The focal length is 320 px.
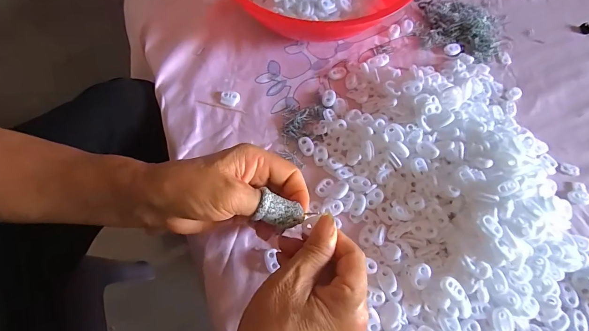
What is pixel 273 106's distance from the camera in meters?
0.381

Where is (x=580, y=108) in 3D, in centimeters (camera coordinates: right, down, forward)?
(34.5, -6.8, 39.3)

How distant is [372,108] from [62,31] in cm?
72.3

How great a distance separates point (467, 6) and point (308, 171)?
343mm

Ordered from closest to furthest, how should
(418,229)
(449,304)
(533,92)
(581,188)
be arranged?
1. (449,304)
2. (418,229)
3. (581,188)
4. (533,92)

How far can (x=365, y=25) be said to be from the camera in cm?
34.7

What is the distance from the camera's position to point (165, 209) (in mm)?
241

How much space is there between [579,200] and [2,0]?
38.47 inches

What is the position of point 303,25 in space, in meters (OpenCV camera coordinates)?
(0.009, -0.151, 0.346)

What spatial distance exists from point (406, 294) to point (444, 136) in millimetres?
166

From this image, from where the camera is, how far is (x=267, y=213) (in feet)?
0.815

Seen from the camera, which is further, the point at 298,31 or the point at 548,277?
the point at 298,31

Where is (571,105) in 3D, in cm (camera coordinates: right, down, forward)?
(33.6, -7.3, 39.5)

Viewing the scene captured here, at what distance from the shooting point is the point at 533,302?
282 mm

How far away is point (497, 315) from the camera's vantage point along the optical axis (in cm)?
27.5

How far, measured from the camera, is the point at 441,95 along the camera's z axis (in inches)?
14.04

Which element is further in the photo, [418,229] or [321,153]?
[321,153]

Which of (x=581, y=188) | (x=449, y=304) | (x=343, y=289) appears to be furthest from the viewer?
(x=581, y=188)

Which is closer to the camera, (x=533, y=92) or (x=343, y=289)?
(x=343, y=289)

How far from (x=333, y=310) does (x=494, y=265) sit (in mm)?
168

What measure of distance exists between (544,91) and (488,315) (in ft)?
0.966

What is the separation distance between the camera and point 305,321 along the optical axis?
200 mm

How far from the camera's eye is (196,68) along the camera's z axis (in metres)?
0.398
